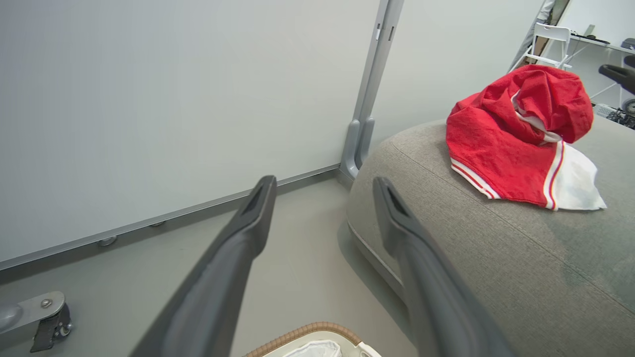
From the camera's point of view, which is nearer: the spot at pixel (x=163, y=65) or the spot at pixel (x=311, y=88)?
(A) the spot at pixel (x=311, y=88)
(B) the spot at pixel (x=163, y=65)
(B)
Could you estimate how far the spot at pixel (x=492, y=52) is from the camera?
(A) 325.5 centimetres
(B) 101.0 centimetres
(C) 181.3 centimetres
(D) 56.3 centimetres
(B)
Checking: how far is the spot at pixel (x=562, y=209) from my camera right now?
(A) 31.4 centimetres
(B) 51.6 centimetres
(A)
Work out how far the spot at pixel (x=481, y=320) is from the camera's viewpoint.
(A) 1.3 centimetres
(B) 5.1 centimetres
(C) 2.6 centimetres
(B)
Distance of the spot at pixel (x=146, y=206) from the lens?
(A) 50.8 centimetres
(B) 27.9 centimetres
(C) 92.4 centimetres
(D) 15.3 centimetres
(A)
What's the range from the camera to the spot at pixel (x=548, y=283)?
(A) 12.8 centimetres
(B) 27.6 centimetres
(B)
